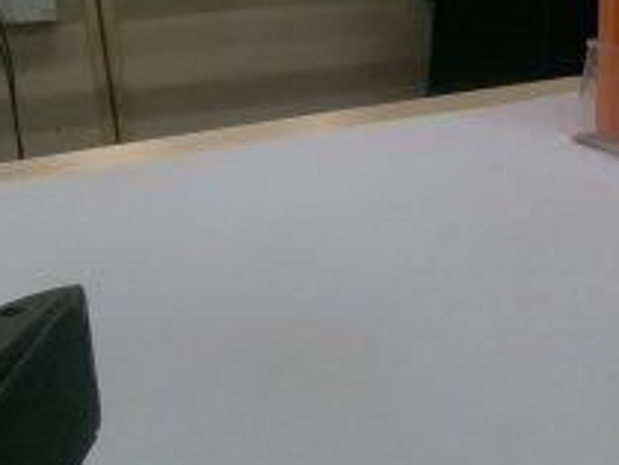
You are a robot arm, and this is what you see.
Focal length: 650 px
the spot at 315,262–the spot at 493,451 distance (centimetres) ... 13.7
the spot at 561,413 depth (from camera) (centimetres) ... 22.7
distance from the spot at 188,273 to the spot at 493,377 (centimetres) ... 14.9
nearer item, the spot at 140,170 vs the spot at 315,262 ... spot at 315,262
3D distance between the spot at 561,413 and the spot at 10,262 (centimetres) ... 25.8
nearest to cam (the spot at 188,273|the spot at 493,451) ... spot at 493,451
